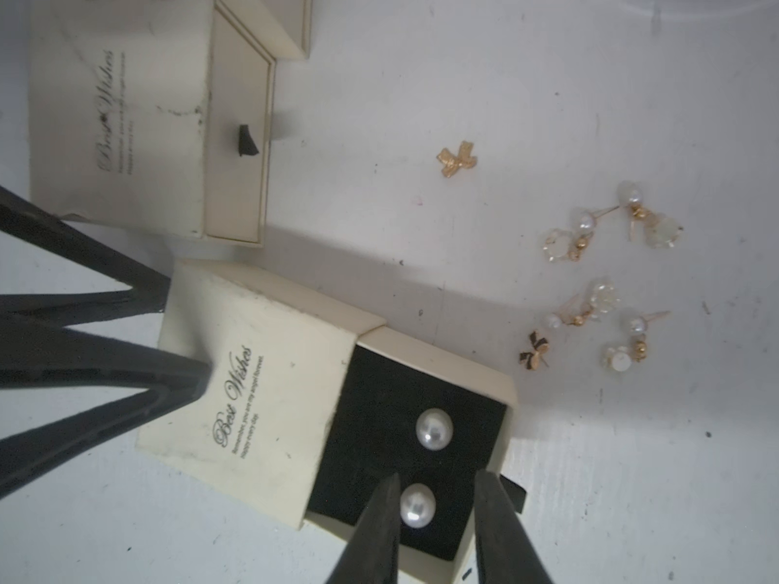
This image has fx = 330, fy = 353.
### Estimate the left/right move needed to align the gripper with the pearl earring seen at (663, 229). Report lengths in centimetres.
Right 9.9 cm.

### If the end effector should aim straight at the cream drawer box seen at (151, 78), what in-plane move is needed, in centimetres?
Left 10.2 cm, then up 10.3 cm.

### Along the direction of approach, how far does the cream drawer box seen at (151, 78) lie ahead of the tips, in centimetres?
8.3 cm.

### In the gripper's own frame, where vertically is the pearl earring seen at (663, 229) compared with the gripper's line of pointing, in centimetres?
Up 5.2 cm.

